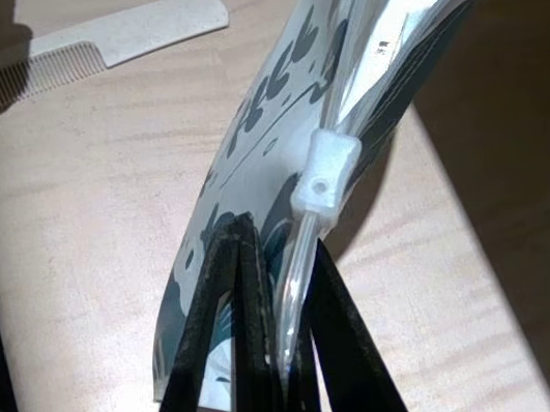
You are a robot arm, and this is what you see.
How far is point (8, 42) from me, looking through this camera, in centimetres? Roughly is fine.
32 centimetres or so.
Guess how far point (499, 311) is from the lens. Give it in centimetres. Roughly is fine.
Roughly 29 centimetres from the viewpoint.
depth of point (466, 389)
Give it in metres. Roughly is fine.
About 0.28 metres from the camera.
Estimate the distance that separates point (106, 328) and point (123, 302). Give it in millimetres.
The distance is about 13 millimetres.
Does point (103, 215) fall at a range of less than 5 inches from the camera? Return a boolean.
False
